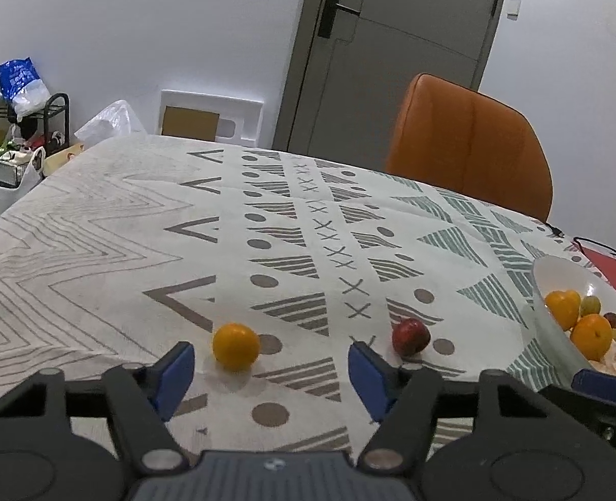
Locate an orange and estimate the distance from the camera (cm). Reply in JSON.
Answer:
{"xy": [235, 345], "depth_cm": 18.2}

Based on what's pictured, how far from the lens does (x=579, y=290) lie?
0.33 metres

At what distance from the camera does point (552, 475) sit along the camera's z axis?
4.8cm

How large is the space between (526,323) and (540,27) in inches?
57.77

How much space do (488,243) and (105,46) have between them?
1671 millimetres

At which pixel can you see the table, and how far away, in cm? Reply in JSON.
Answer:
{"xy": [74, 245], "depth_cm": 22.8}

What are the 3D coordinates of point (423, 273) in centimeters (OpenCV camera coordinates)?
(9.7, 1.9, 30.5)

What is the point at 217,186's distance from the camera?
1.163 feet

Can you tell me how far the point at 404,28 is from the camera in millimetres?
1409

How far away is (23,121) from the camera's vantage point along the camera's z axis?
4.235 ft

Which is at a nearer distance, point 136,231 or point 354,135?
point 136,231

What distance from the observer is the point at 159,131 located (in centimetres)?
150.0

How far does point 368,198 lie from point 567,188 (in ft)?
3.39

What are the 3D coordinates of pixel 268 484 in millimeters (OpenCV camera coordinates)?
(-6, 37, 52)

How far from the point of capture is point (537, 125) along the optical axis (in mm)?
1183

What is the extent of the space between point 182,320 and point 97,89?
1.68 meters

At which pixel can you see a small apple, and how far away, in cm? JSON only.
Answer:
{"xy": [410, 337], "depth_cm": 22.2}

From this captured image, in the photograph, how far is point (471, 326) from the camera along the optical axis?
267mm

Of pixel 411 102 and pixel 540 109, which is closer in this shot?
pixel 411 102

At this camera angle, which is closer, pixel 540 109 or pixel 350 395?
pixel 350 395
